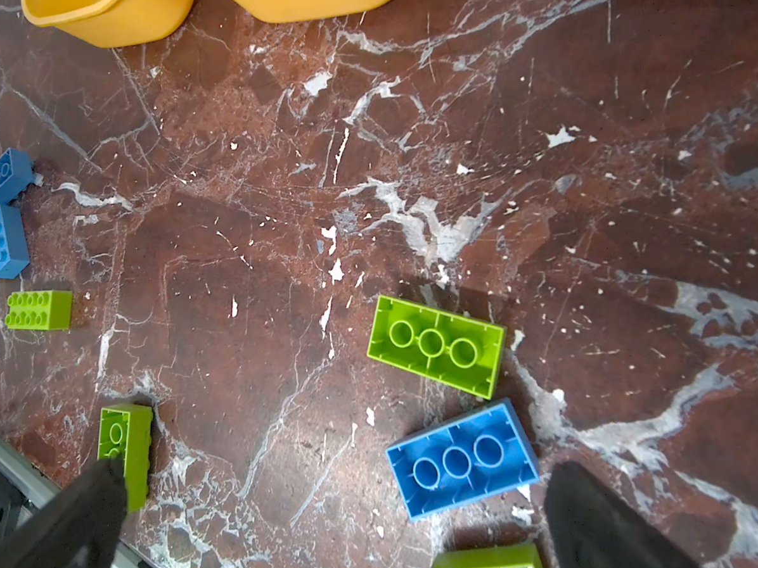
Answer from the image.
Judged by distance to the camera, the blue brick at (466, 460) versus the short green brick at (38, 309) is closer.
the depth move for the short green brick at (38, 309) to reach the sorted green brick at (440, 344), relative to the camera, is closer
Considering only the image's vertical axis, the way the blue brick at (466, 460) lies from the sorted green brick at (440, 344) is down.
